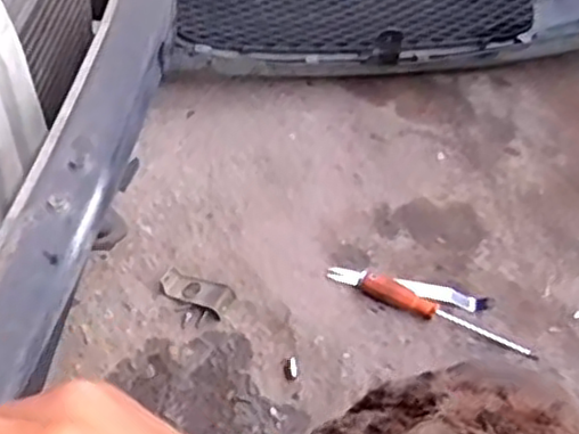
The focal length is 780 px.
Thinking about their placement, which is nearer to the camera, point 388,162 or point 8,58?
point 8,58

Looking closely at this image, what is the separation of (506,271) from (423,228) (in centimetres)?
13.7

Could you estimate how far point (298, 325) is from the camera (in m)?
1.10

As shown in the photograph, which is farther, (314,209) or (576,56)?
(576,56)

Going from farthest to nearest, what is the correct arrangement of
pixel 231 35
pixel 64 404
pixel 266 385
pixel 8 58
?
pixel 231 35 → pixel 266 385 → pixel 8 58 → pixel 64 404

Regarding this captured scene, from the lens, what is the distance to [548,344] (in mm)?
1120

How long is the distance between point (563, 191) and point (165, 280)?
0.67m

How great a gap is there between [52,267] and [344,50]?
1114 mm

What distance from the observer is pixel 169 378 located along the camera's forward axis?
1.01 m

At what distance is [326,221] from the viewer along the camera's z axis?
124.2 centimetres

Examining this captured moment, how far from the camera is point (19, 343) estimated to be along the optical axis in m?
0.40

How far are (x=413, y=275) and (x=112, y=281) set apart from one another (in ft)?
1.47

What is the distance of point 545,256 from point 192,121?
0.62 m

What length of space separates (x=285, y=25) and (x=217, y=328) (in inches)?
27.33

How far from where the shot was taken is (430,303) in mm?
1118

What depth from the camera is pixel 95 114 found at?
1.743 ft

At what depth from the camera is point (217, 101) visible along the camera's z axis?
1.42m

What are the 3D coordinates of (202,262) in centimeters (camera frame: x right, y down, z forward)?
(-13.0, 6.8, 114.9)

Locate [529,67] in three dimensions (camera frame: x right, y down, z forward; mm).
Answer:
(438, -272, 1536)

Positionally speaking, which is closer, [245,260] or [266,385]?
[266,385]

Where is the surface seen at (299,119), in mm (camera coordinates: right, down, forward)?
(14, -171, 1408)

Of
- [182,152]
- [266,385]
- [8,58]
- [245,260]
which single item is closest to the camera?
[8,58]

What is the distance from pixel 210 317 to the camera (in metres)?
1.09
